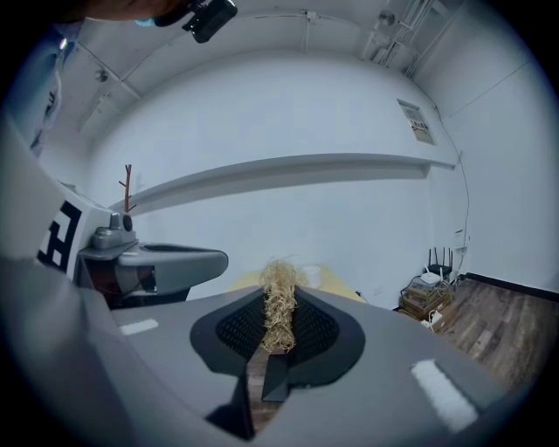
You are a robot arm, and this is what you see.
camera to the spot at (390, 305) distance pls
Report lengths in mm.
905
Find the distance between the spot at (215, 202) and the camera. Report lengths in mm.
938
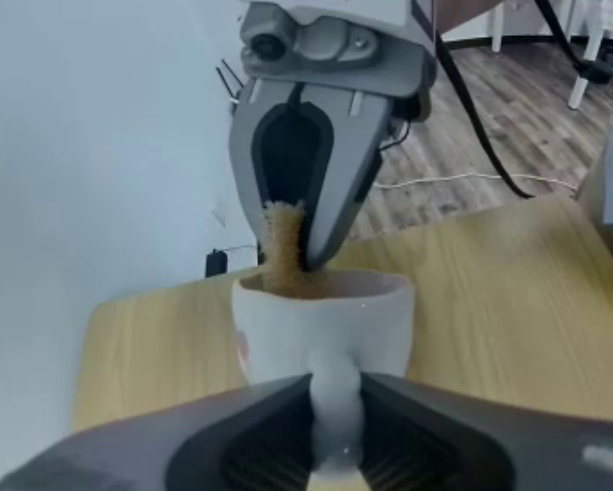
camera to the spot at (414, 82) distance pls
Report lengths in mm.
107
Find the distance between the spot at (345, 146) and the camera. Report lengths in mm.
130
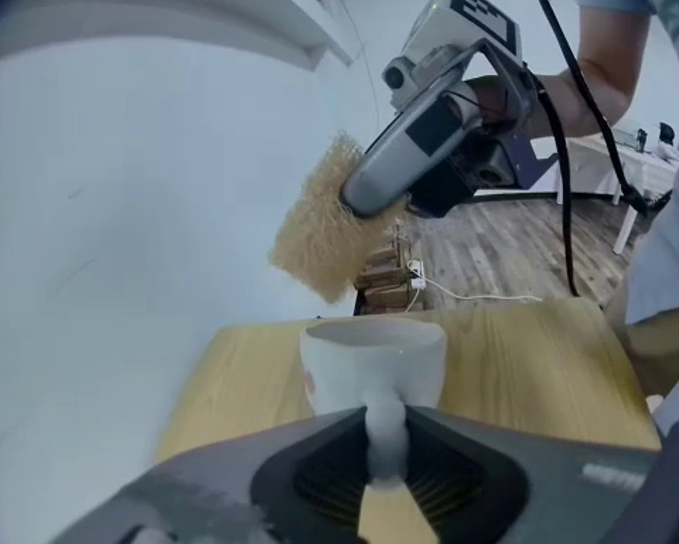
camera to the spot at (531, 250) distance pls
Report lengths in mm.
1071
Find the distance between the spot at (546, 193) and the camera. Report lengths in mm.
1354
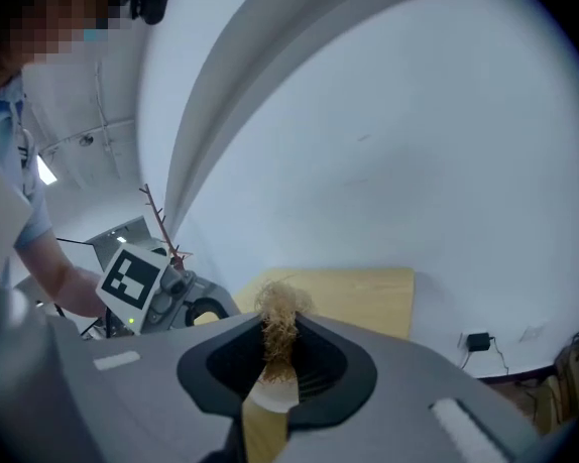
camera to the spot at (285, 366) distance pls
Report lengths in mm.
83
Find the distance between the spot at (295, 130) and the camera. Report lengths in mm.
382
